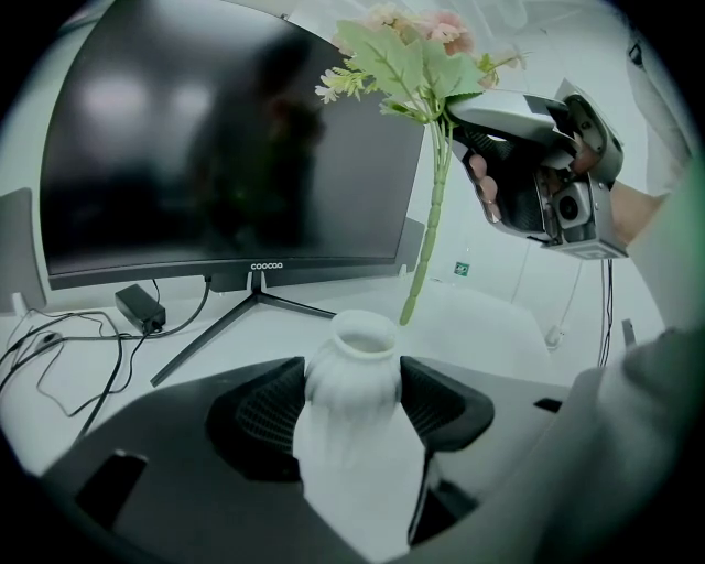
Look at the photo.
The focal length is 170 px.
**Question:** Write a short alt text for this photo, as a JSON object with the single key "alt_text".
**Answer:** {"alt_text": "A gripper holds a white vase while a second hand-held gripper holds artificial flowers beside a curved monitor."}

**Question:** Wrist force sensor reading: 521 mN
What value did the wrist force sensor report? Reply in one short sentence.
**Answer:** The wrist force sensor reported 521 mN.

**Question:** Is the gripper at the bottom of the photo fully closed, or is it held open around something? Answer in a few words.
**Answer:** Held open around something

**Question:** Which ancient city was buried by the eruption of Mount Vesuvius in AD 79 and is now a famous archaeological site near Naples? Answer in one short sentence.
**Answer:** The city was Pompeii.

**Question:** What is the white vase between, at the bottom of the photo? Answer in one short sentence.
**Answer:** The white vase is between the two black jaws of the gripper.

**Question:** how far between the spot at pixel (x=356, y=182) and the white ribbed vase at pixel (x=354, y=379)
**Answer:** 28.9 centimetres

